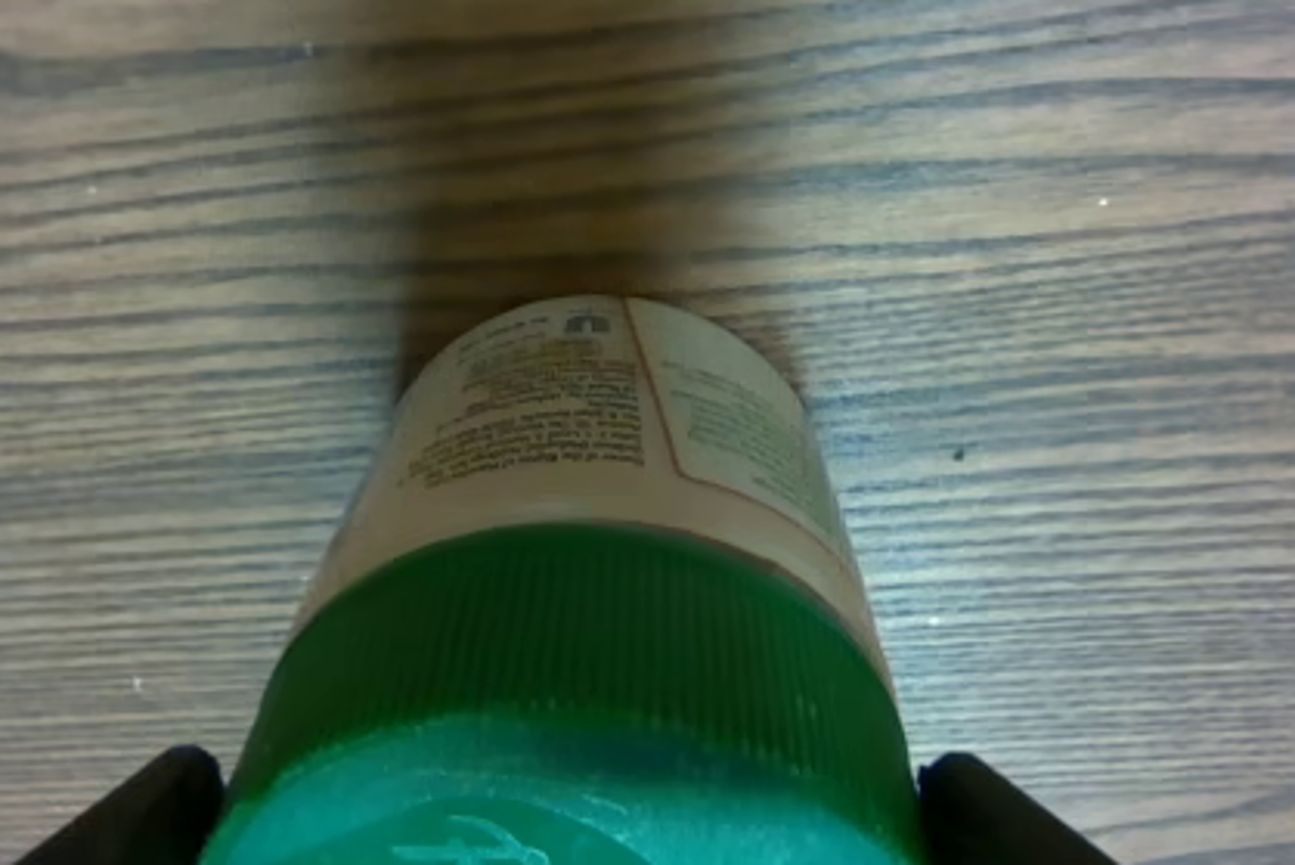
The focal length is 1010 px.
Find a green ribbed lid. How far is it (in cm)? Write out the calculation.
Pixel: (602, 661)
Edges: (243, 759), (906, 759)
Apparent size = 906 - 243 = 663 px
Physical size ~ 5.2 cm
Depth = focal length * physical size / apparent size = 1010 * 5.2 / 663 = 7.9 cm
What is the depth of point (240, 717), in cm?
18.8
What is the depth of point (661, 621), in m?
0.078
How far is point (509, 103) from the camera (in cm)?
13.3
